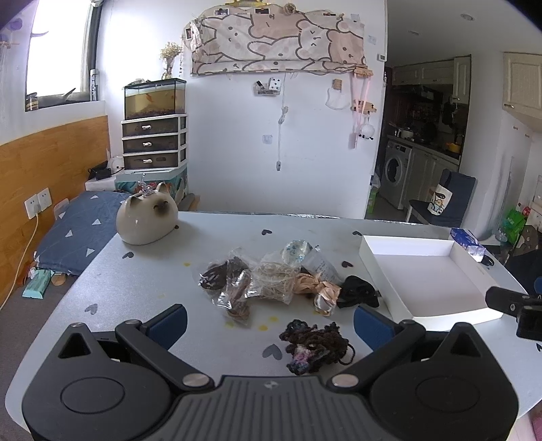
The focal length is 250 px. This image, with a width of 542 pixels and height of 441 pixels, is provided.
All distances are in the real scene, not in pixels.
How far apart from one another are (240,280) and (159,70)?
1.35 m

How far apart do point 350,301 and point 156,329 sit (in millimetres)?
399

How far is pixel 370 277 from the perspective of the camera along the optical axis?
528mm

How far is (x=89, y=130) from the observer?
3.509 ft

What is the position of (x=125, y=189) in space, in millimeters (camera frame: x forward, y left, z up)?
(1159, 764, 311)

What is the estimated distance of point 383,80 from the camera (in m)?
1.17

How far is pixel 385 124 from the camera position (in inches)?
123.94

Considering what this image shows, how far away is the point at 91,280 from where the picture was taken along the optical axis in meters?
0.45

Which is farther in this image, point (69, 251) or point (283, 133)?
point (283, 133)

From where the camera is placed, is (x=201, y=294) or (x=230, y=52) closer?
(x=201, y=294)

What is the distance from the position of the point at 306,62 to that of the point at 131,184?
1.15 m

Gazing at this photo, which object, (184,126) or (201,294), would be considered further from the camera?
(184,126)

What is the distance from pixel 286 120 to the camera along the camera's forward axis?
4.341 ft

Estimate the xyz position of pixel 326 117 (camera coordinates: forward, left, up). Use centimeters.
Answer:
(131.0, -33.1, 75.9)

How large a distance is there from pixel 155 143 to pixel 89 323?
3.550ft

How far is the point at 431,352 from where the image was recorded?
81mm

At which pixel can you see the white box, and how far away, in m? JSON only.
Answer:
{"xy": [437, 271], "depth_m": 0.544}

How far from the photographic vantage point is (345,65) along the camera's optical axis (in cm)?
110.3
